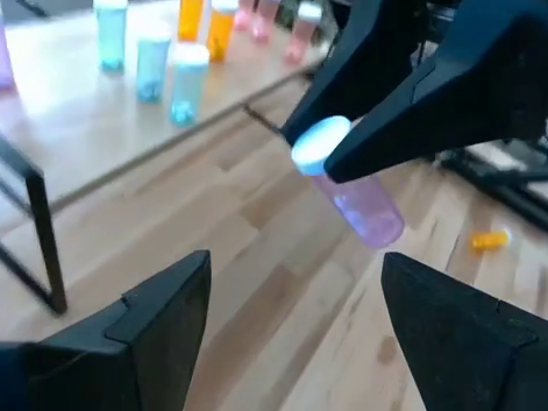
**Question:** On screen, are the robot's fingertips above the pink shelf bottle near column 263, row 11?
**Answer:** no

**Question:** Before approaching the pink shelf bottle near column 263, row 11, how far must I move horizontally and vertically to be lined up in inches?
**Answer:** left by 0.8, then up by 4.7

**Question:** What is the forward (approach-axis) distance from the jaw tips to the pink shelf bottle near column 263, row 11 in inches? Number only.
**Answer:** 16.0

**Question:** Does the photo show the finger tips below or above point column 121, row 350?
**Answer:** above

